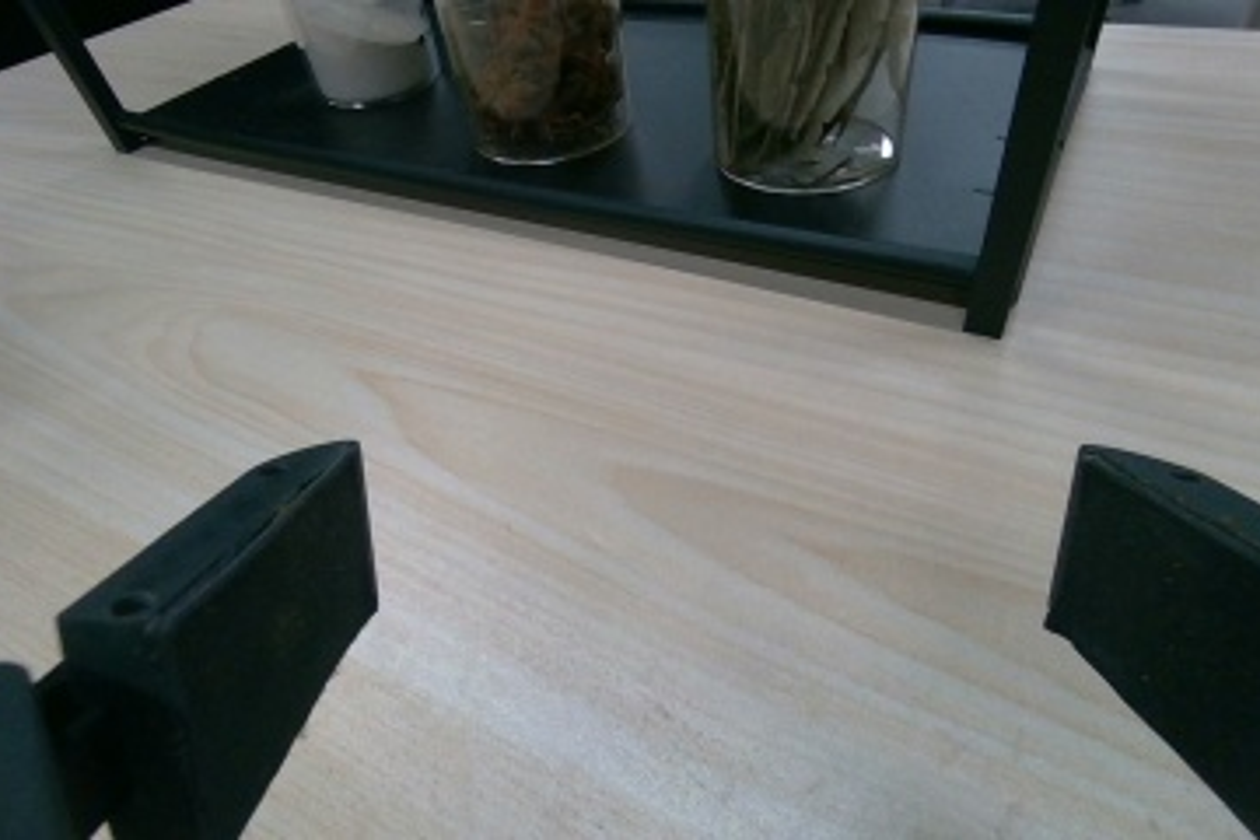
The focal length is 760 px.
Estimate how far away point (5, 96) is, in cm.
43.8
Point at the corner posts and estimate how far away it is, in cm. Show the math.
Location: (1027, 159)
Endpoints: (1002, 157), (1056, 172)
Apparent span = √((1056 − 1002)² + (172 − 157)²) = 56 px
Actual span ≈ 1.2 cm
Depth = focal length × actual span / apparent span = 760 × 1.2 / 56 = 16.3 cm
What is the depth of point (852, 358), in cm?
20.2
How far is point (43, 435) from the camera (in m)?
0.213
